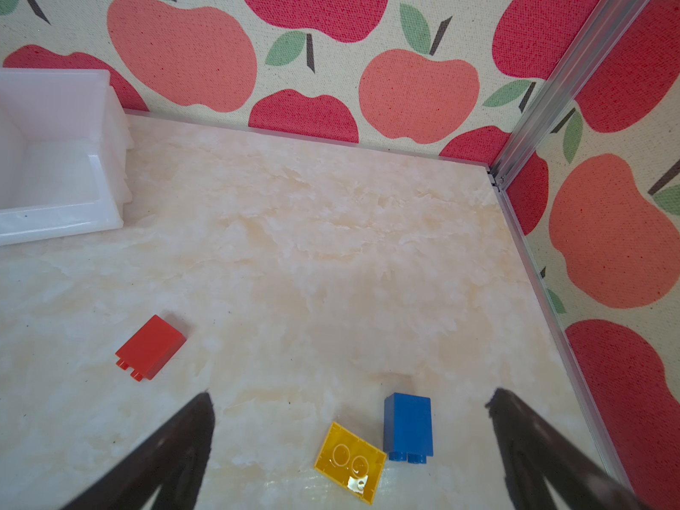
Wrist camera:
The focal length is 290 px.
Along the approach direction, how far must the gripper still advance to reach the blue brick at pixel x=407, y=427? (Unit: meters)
0.080 meters
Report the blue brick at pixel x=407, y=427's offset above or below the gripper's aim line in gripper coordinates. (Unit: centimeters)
13.8 centimeters down
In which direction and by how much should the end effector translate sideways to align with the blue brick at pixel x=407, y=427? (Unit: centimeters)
4.6 centimeters right
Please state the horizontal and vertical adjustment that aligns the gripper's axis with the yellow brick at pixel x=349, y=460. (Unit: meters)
0.001 meters left, then 0.150 meters down
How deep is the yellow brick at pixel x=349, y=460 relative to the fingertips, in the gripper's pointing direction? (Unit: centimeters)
6.4 centimeters
